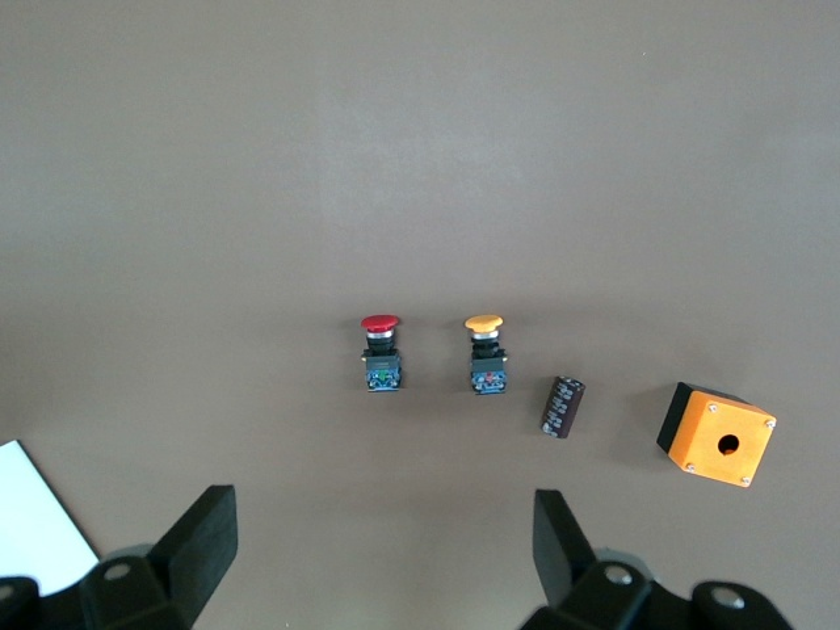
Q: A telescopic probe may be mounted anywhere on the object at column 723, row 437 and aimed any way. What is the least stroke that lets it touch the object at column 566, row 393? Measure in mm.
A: approx. 100mm
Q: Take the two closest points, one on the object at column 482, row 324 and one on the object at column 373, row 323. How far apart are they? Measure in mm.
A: approx. 71mm
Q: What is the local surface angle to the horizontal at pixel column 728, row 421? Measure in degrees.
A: approx. 3°
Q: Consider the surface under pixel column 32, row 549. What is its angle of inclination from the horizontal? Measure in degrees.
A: approx. 73°
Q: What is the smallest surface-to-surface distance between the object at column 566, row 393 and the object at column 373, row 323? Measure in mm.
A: approx. 181mm
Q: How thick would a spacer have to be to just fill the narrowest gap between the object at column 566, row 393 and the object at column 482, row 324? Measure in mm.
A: approx. 92mm
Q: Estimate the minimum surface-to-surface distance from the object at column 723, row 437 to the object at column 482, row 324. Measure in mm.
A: approx. 206mm
